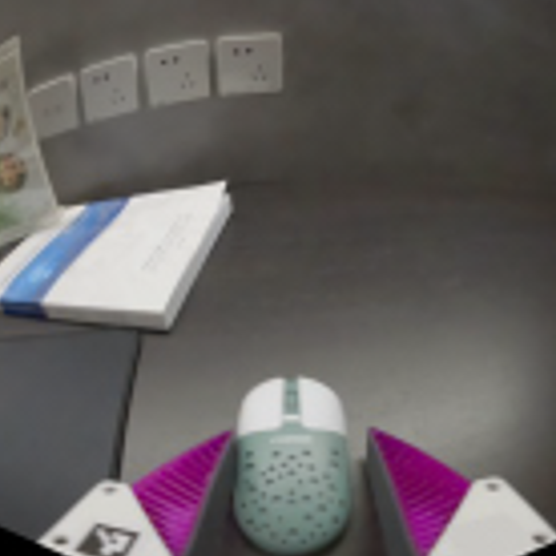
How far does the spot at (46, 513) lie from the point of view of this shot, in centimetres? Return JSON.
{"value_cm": 14.0}
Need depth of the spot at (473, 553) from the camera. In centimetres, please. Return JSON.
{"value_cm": 5.4}
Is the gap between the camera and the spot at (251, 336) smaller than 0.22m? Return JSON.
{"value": false}
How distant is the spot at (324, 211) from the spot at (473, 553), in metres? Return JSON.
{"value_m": 0.424}
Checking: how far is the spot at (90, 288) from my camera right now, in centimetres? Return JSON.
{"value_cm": 29.6}
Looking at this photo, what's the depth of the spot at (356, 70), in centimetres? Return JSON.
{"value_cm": 43.3}
